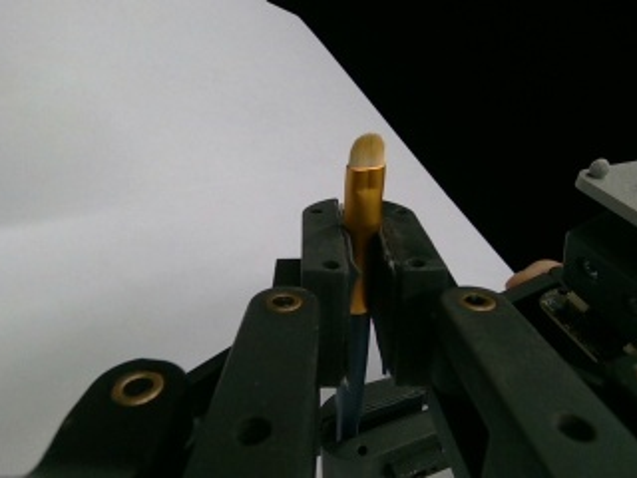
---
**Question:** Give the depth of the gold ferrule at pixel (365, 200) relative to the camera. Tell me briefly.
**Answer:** Roughly 9.8 cm.

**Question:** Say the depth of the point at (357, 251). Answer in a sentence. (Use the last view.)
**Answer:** The depth is 10.1 cm.

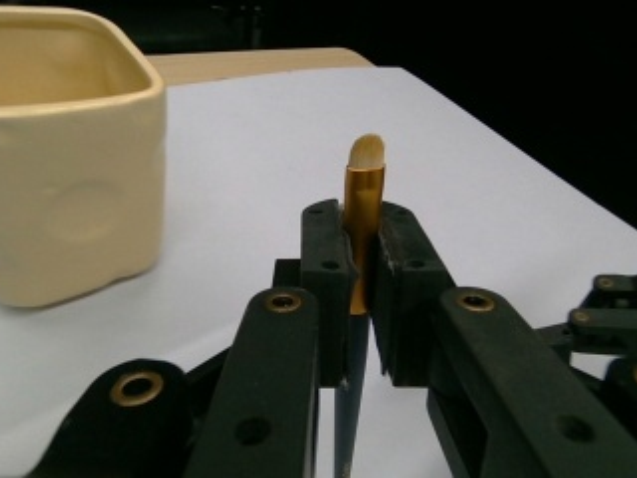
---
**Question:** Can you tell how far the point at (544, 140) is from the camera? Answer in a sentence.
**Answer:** It's roughly 89.1 cm from the lens.

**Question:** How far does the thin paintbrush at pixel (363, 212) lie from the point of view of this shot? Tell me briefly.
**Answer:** 9.9 cm or so.

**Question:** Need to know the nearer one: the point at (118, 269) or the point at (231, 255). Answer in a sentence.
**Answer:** The nearer one is the point at (118, 269).

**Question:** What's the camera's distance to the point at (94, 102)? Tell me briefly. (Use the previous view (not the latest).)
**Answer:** Looks like 23.7 cm.

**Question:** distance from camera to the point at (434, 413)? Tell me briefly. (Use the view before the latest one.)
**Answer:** Looks like 7.9 cm.

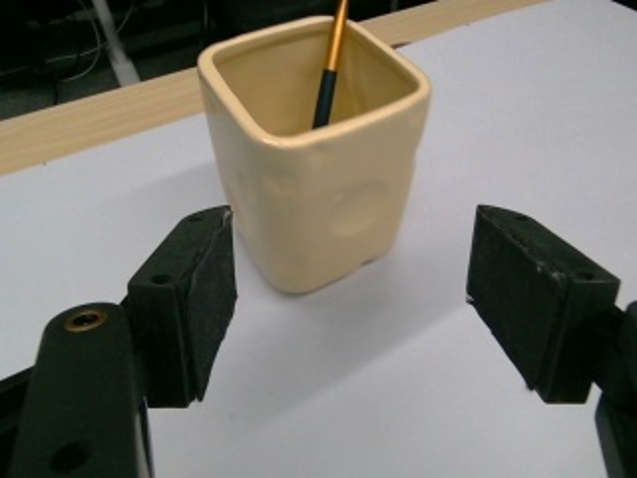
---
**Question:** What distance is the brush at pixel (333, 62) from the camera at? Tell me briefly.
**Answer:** 21.5 cm.

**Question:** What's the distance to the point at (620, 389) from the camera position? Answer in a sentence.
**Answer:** That's 6.9 cm.

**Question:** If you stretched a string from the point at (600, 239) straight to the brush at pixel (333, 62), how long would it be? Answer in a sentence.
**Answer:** They're about 20.1 cm apart.

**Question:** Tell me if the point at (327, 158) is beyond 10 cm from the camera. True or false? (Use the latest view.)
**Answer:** true

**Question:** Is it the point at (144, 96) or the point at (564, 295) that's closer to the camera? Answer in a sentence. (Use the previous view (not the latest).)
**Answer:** The point at (144, 96) sits closer.

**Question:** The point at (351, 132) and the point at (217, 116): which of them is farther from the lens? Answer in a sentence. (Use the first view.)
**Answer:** The point at (351, 132) is the more distant one.

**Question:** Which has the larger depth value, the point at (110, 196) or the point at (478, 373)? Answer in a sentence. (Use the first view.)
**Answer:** The point at (110, 196) lies farther out.

